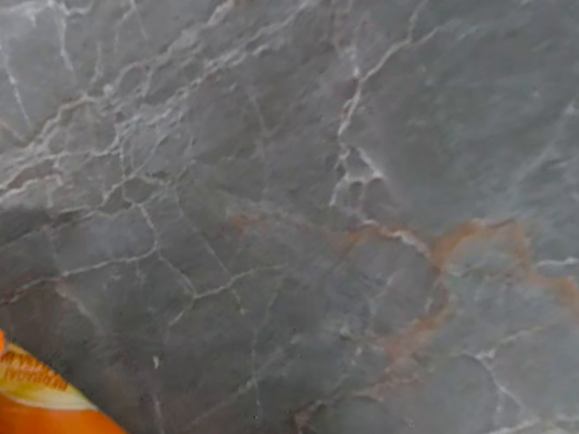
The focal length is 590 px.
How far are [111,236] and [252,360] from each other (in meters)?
0.03

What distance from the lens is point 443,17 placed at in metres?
0.10

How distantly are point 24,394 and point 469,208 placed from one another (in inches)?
3.22

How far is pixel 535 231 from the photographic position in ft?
0.37

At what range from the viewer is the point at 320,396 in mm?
113

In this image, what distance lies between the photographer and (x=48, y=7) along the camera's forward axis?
0.318ft

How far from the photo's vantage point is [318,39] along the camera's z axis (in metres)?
0.10

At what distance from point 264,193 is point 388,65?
3.0 cm

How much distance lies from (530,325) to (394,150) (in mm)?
38

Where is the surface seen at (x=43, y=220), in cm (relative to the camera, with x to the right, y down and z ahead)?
(-4.6, 0.1, 10.3)

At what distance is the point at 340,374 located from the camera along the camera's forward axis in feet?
0.37

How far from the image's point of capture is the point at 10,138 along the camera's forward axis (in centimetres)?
10.0

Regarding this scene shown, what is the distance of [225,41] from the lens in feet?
0.33

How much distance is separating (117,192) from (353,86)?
0.148ft

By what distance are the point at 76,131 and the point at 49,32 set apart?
1.7 cm

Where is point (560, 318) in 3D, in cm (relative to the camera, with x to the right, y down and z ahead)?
(4.6, 1.6, 11.4)

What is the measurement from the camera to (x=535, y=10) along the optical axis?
0.10m

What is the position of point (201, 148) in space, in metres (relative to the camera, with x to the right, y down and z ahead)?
(-0.016, -0.012, 0.104)
